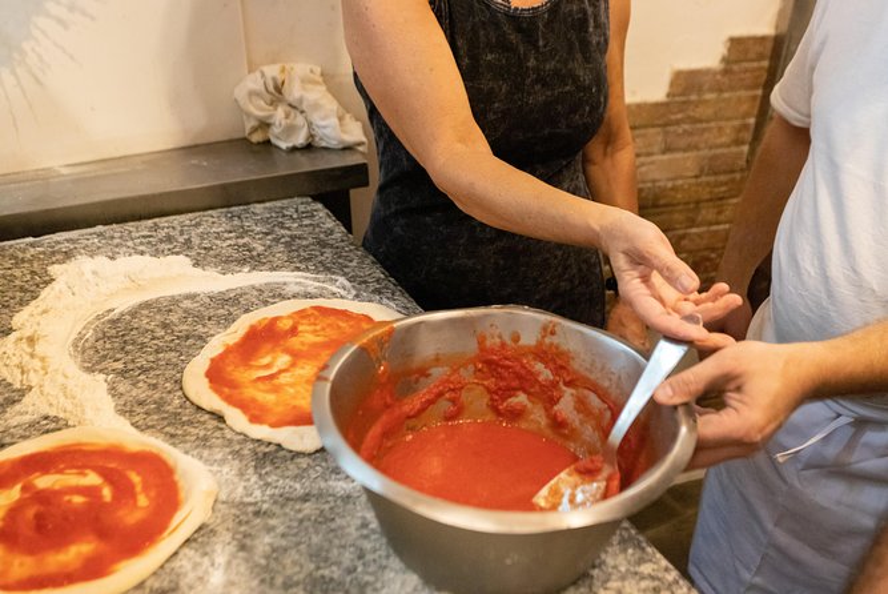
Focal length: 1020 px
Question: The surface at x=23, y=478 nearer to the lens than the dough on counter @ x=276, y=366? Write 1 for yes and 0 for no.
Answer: 1

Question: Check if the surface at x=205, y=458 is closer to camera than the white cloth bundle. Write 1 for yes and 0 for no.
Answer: 1

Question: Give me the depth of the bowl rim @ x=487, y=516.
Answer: About 75.8 cm.

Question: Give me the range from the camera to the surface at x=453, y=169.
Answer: About 106.4 cm.

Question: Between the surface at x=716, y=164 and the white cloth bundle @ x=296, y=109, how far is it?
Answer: About 94.9 cm.

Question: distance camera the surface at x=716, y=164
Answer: About 212.7 cm.

